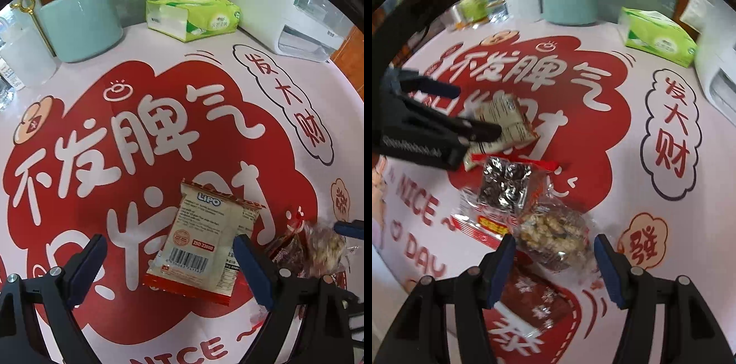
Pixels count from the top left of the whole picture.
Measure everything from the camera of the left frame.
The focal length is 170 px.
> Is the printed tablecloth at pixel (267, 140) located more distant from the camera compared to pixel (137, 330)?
Yes.
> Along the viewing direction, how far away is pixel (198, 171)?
The range from the camera to pixel (198, 171) is 0.141 meters.
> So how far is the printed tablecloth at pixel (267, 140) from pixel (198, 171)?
The straight-line distance between the printed tablecloth at pixel (267, 140) and pixel (198, 171) is 0.081 meters.
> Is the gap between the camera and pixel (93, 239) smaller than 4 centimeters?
No.
